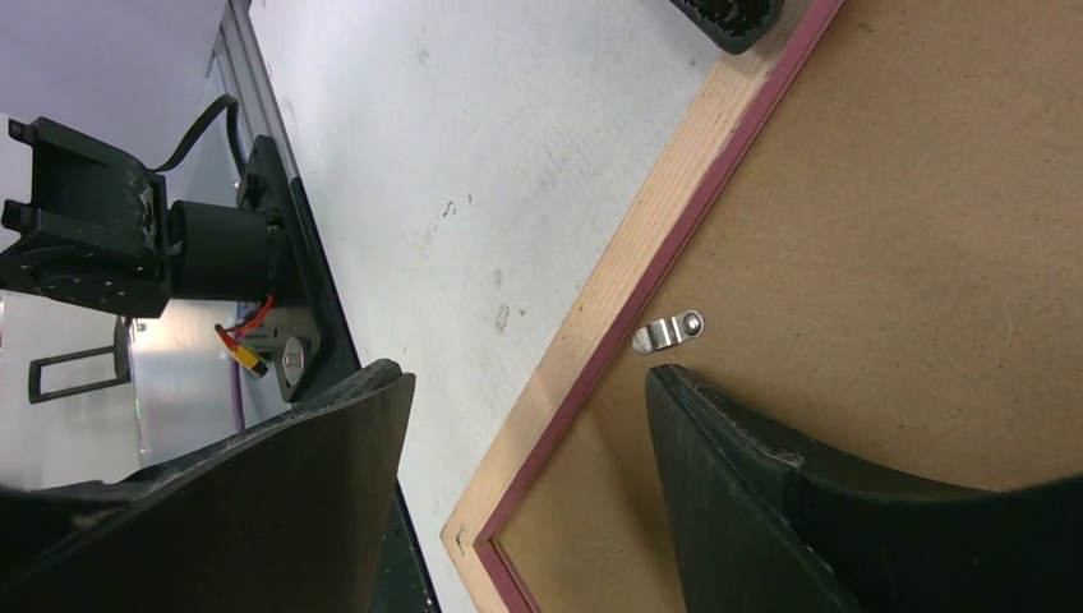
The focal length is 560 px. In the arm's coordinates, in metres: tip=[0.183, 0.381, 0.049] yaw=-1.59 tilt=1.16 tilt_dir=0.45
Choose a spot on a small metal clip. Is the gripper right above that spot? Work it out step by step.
Small metal clip: pixel (668, 332)
Spot straight below the gripper: (592, 371)
Offset right in the image ≈ 0.025 m
Offset up in the image ≈ 0.011 m
Image right, in the arm's axes = (cos(yaw), sin(yaw)) = (cos(-1.59), sin(-1.59)) = (-0.019, -1.000)
Image up, in the arm's axes = (-sin(yaw), cos(yaw)) = (1.000, -0.019)
Move = offset right × image right + offset up × image up = 0.025 × (-0.019, -1.000) + 0.011 × (1.000, -0.019) = (0.011, -0.025) m
New position = tip + move = (0.183, 0.381) + (0.011, -0.025) = (0.194, 0.356) m
Length of the move = √(0.011² + (-0.025)²) = 0.027 m
Lined up (within 0.02 m)? 0.027 ≥ 0.02, so no
